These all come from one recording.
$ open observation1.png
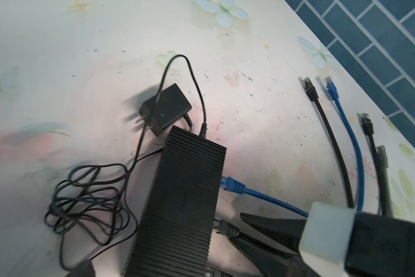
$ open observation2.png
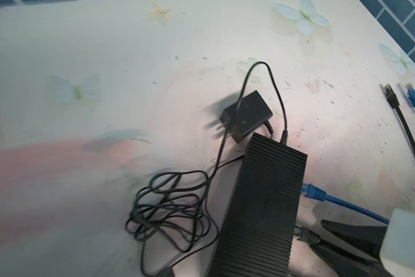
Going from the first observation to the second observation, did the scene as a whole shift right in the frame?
yes

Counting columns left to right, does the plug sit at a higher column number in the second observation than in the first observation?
yes

